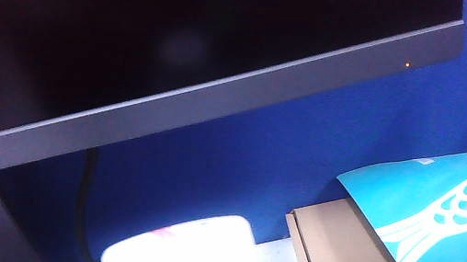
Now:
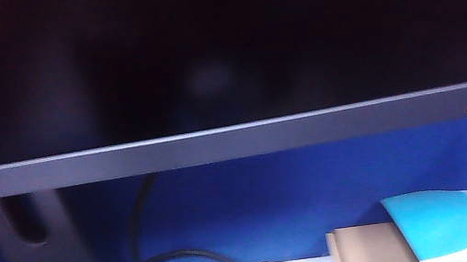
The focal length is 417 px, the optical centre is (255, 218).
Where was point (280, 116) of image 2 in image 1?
[211, 82]
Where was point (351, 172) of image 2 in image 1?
[303, 149]
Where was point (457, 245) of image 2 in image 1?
[409, 211]
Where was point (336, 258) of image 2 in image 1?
[296, 237]
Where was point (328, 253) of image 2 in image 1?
[289, 234]
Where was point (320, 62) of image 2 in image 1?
[245, 22]
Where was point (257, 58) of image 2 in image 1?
[178, 20]
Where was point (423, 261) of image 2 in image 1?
[377, 229]
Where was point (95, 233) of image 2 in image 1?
[43, 233]
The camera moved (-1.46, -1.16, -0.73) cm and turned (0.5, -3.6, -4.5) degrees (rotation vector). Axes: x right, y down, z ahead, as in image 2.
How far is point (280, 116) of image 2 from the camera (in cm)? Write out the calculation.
Match in image 1: (211, 82)
Lens distortion: small
Without the rotation = (211, 82) rotated by (-0.5, 3.6, 4.5) degrees = (248, 85)
Disparity in x = 248 - 280 = -32 px
Pixels from centre = 248 - 255 = -7 px
Depth = (focal length * move right - pixels from centre * move ahead) / disparity = (417 * (-1.46) - (-7) * (-0.73)) / (-32) = (-608.82 - 5.11) / (-32) = -613.93 / (-32) = 19.2 cm
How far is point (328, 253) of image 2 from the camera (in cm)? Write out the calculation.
Match in image 1: (289, 234)
Lens distortion: small
Without the rotation = (289, 234) rotated by (-0.5, 3.6, 4.5) degrees = (314, 241)
Disparity in x = 314 - 328 = -14 px
Pixels from centre = 314 - 255 = 59 px
Depth = (focal length * move right - pixels from centre * move ahead) / disparity = (417 * (-1.46) - 59 * (-0.73)) / (-14) = (-608.82 - (-43.07)) / (-14) = -565.75 / (-14) = 40.4 cm
